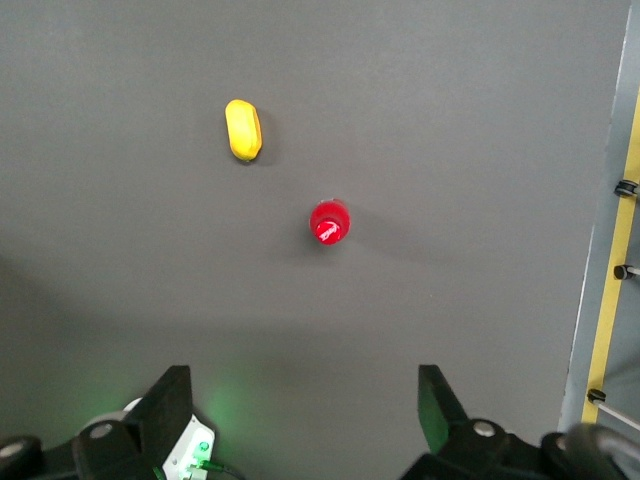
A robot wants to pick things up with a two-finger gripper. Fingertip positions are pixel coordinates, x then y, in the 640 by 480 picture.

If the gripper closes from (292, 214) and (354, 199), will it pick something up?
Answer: No

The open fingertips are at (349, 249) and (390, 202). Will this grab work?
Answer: No

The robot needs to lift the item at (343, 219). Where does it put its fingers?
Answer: [[320, 197], [340, 255]]

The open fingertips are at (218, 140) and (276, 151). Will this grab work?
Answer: Yes

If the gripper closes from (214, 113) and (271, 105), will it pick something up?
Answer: Yes

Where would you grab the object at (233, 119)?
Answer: [[226, 133], [267, 129]]

